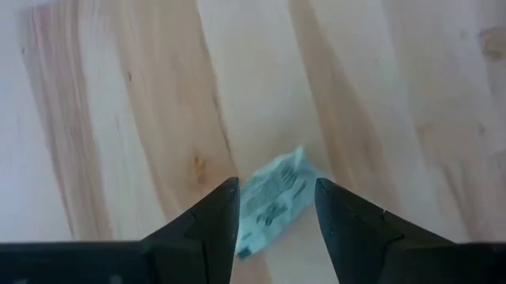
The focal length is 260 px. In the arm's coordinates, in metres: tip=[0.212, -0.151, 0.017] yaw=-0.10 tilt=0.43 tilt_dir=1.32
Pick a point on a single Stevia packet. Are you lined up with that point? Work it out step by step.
Single Stevia packet: at (273, 201)
Going straight down, the gripper lands at: (275, 187)
Gap right in the picture ≈ -0.001 m
Gap up in the picture ≈ -0.007 m
Picture right, in the arm's axes = (cos(yaw), sin(yaw)) = (cos(-0.10), sin(-0.10)) = (0.995, -0.100)
Picture up, in the arm's axes = (-sin(yaw), cos(yaw)) = (0.100, 0.995)
Move = gap right · picture right + gap up · picture up = -0.001 · (0.995, -0.100) + (-0.007) · (0.100, 0.995) = (-0.002, -0.007) m
New position = tip + move = (0.212, -0.151) + (-0.002, -0.007) = (0.210, -0.158) m
Length of the move = √((-0.002)² + (-0.007)²) = 0.007 m
Lined up (within 0.02 m)? 0.007 < 0.02, so yes
